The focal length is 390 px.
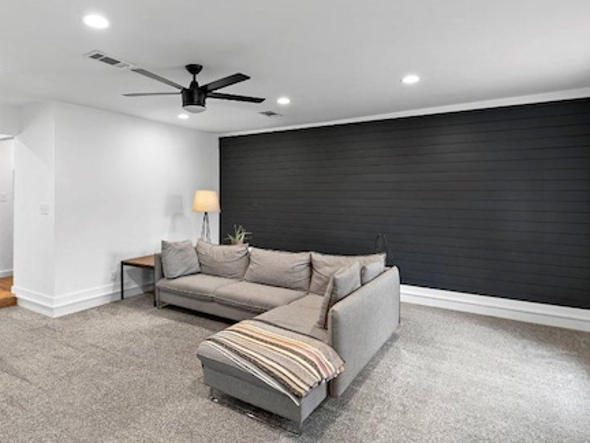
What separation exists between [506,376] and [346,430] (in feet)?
5.37

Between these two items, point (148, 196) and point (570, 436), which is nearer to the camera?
point (570, 436)

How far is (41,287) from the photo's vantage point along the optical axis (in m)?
4.55

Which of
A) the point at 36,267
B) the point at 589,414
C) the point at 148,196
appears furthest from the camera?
the point at 148,196

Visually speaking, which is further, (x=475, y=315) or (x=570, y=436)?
(x=475, y=315)

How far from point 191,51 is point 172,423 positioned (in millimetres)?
2713

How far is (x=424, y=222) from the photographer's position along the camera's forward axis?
17.9 ft

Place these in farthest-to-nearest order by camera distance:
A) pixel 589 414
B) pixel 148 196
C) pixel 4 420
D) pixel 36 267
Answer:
pixel 148 196, pixel 36 267, pixel 589 414, pixel 4 420

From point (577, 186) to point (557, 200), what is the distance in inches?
8.7

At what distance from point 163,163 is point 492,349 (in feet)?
16.0

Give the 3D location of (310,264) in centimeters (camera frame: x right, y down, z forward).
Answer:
(15, 49, 458)

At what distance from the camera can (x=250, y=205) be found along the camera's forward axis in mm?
6860

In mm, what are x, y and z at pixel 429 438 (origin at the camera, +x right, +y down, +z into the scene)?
(796, 1311, 2536)

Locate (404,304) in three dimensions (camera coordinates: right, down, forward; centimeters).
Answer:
(143, 109, 548)

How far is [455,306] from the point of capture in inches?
208

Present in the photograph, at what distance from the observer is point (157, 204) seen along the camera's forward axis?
19.3 ft

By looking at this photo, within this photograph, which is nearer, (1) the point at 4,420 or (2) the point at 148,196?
(1) the point at 4,420

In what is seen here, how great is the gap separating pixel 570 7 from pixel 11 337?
5360mm

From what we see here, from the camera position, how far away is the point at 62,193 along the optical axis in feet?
14.8

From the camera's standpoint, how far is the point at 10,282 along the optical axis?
5.64m

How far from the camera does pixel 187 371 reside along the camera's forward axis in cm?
321

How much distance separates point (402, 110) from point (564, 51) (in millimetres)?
2168

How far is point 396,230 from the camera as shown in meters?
5.64
